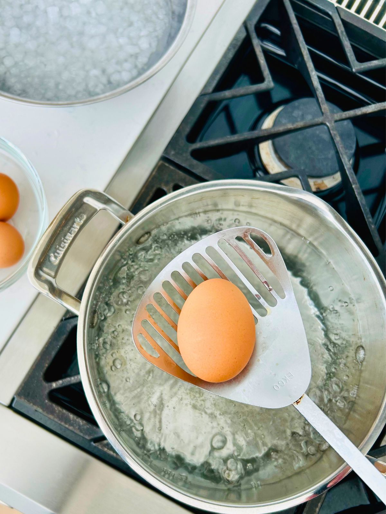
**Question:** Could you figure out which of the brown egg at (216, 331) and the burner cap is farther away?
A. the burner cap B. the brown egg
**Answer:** A

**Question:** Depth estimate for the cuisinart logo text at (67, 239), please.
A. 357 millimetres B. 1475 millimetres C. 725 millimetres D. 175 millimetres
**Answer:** A

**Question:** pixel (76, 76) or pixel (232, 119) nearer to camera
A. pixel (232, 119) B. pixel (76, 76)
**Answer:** B

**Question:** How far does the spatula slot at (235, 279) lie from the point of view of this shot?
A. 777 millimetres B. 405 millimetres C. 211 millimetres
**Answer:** B

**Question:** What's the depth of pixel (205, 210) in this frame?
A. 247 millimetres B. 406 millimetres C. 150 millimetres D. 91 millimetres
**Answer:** B

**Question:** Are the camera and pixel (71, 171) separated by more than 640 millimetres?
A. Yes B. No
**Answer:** B

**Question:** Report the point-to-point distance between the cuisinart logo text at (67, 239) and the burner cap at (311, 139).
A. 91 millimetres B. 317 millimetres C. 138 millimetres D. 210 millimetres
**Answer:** D

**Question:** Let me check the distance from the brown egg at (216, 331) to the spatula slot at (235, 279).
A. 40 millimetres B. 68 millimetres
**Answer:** B

